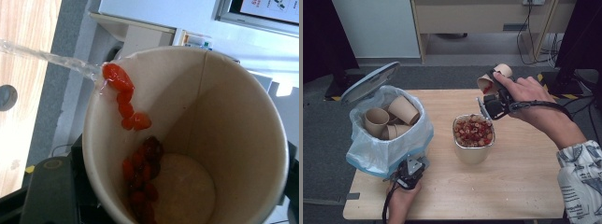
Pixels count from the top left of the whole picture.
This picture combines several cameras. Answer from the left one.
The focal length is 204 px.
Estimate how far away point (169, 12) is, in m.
1.386
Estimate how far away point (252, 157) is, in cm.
8.7
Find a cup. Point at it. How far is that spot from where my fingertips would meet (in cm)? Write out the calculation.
Where the fingertips would meet: pixel (172, 123), depth ≈ 11.2 cm
Cup: pixel (230, 116), depth ≈ 10.2 cm
Forward = object depth - fingertip depth = 10.2 - 11.2 = -1.0 cm
Right of the fingertips ≈ 2.8 cm
Down from the fingertips ≈ -0.4 cm
Straight-line distance = √(forward² + right² + down²) = √((-1.0)² + 2.8² + (-0.4)²) = 3.0 cm
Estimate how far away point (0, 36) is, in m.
0.326
